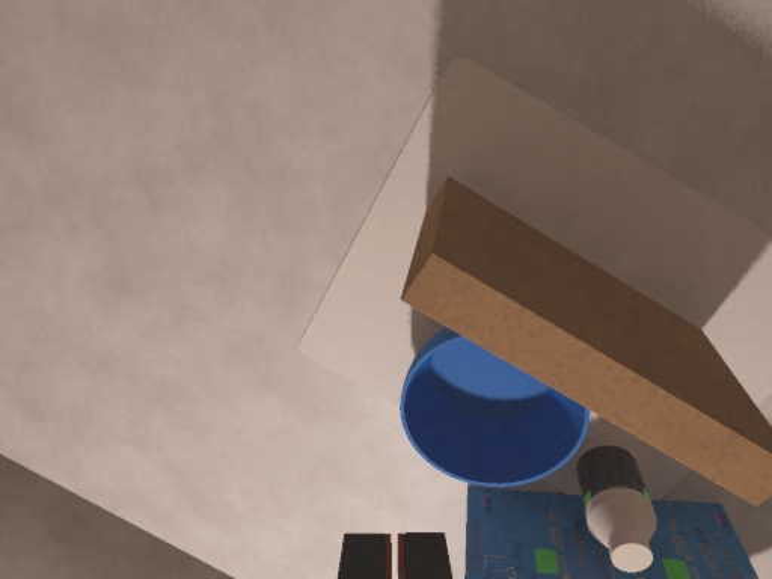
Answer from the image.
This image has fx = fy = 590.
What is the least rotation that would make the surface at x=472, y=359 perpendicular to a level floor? 90°
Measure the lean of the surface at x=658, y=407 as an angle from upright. 90°
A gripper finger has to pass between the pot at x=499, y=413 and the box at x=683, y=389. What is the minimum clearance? 2 centimeters
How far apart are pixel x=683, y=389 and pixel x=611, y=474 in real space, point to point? 18 centimeters
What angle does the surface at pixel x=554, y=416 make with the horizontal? 68°
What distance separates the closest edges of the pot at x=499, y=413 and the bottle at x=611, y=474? 4 centimeters
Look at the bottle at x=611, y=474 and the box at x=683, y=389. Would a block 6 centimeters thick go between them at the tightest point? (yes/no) Yes
